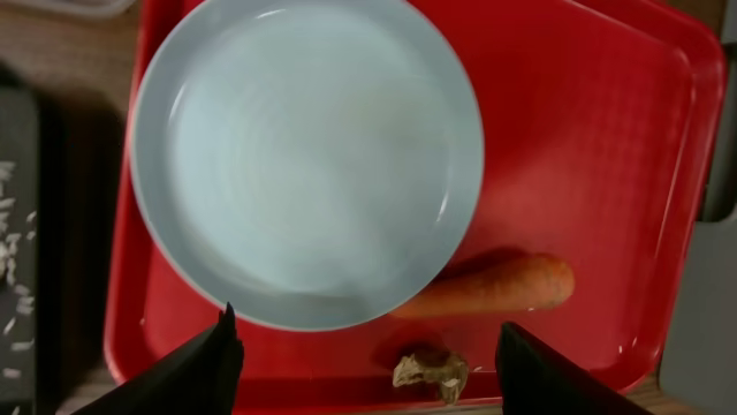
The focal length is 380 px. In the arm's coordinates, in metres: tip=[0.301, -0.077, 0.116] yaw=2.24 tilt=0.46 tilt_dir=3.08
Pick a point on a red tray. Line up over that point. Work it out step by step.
Red tray: pixel (597, 70)
Going straight down, the gripper lands at: (298, 242)
Error right in the image ≈ 0.217 m
Error up in the image ≈ 0.115 m
Image right, in the arm's axes = (cos(yaw), sin(yaw)) = (cos(2.24), sin(2.24)) = (-0.620, 0.784)
Image up, in the arm's axes = (-sin(yaw), cos(yaw)) = (-0.784, -0.620)
Move = error right * image right + error up * image up = 0.217 * (-0.620, 0.784) + 0.115 * (-0.784, -0.620) = (-0.225, 0.099) m
Goal = tip + move = (0.301, -0.077) + (-0.225, 0.099) = (0.076, 0.022) m
Length of the move = sqrt((-0.225)^2 + 0.099^2) = 0.246 m
Lined up before moving (within 0.02 m)? 0.246 >= 0.02, so no
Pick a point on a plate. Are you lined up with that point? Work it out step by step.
Plate: pixel (308, 149)
Going straight down, the gripper lands at: (298, 242)
Error right in the image ≈ 0.006 m
Error up in the image ≈ 0.053 m
Image right, in the arm's axes = (cos(yaw), sin(yaw)) = (cos(2.24), sin(2.24)) = (-0.620, 0.784)
Image up, in the arm's axes = (-sin(yaw), cos(yaw)) = (-0.784, -0.620)
Move = error right * image right + error up * image up = 0.006 * (-0.620, 0.784) + 0.053 * (-0.784, -0.620) = (-0.045, -0.028) m
Goal = tip + move = (0.301, -0.077) + (-0.045, -0.028) = (0.256, -0.105) m
Length of the move = sqrt((-0.045)^2 + (-0.028)^2) = 0.053 m
Lined up (within 0.02 m)? 0.053 >= 0.02, so no
